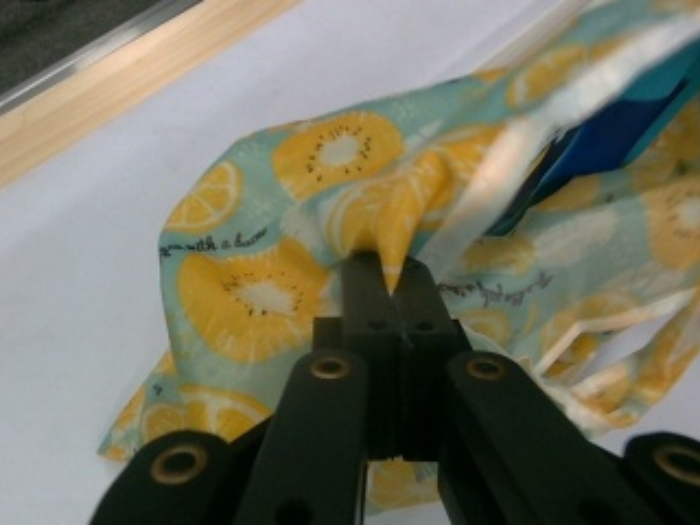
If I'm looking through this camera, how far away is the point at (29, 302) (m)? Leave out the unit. 0.316
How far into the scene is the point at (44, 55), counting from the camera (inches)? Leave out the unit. 43.1
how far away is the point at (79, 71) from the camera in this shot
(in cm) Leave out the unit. 38.7
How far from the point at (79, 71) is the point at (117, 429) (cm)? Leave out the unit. 29.3
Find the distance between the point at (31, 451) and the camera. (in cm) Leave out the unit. 28.7
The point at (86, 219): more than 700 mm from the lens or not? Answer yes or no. No
